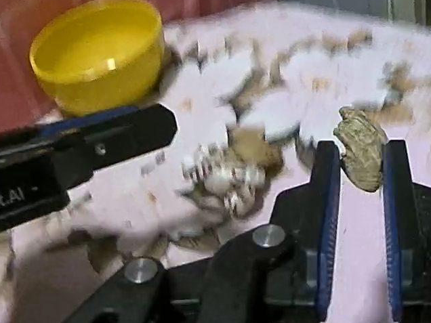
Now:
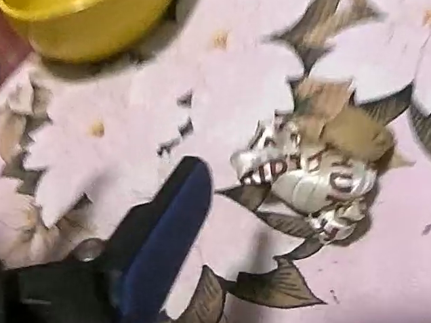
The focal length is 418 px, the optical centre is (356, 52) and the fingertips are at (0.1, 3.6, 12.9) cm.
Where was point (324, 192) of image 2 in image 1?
[228, 180]
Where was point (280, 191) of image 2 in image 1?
[208, 186]
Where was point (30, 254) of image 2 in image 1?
[47, 232]
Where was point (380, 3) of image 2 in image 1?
[287, 77]
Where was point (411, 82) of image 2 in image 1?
[298, 125]
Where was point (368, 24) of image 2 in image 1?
[279, 90]
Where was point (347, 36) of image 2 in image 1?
[266, 99]
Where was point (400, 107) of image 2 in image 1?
[291, 141]
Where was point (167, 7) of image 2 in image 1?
[154, 83]
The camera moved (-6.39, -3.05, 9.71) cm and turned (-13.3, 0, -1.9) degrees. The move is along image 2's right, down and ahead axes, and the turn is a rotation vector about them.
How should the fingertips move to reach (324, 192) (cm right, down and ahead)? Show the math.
Same point in image 1: (228, 180)
Lens distortion: too large to triangulate
Depth ≈ 13.7 cm
Right of the camera ≈ -1.1 cm
Down from the camera ≈ 4.8 cm
From the fingertips = (right, down, depth) − fingertips = (-1.1, 4.8, 13.7) − (0.1, 3.6, 12.9) = (-1.2, 1.2, 0.8) cm
Would closing now pinch that exact spot? maybe
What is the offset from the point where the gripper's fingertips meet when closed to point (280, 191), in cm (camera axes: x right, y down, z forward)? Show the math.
Same point in image 1: (208, 186)
Lens distortion: too large to triangulate
Depth ≈ 14.8 cm
Right of the camera ≈ -2.8 cm
Down from the camera ≈ 5.2 cm
From the fingertips = (right, down, depth) − fingertips = (-2.8, 5.2, 14.8) − (0.1, 3.6, 12.9) = (-2.9, 1.6, 1.9) cm
Would closing now pinch that exact spot? no
